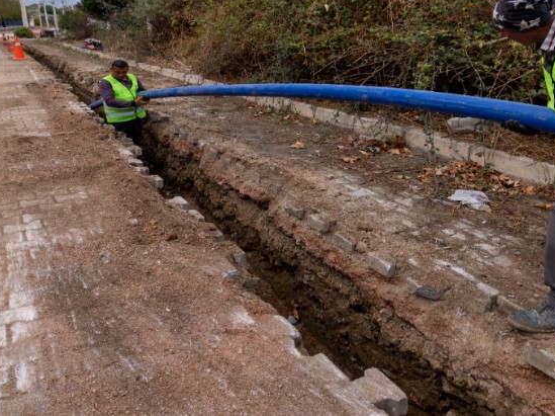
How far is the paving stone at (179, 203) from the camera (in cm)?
427.9
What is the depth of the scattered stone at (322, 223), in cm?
387.5
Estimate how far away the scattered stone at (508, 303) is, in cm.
273.6
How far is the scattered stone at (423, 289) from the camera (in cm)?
297.5
